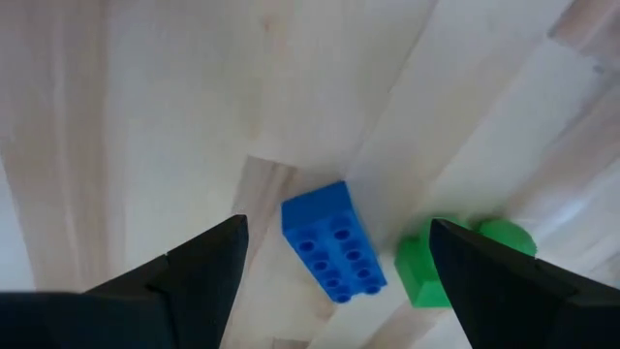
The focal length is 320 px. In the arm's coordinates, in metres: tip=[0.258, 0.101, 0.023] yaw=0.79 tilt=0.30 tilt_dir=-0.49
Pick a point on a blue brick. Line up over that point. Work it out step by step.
Blue brick: pixel (332, 241)
Going straight down, the gripper lands at: (327, 166)
Offset right in the picture: about 0.001 m
Offset up in the picture: about -0.026 m
Picture right, in the arm's axes = (cos(yaw), sin(yaw)) = (cos(0.79), sin(0.79)) = (0.704, 0.710)
Picture up, in the arm's axes = (-sin(yaw), cos(yaw)) = (-0.710, 0.704)
Move = offset right * picture right + offset up * picture up = 0.001 * (0.704, 0.710) + (-0.026) * (-0.710, 0.704) = (0.019, -0.018) m
Target = tip + move = (0.258, 0.101) + (0.019, -0.018) = (0.277, 0.083) m
Length of the move = sqrt(0.019^2 + (-0.018)^2) = 0.026 m
Lined up already (within 0.02 m)? 0.026 >= 0.02, so no
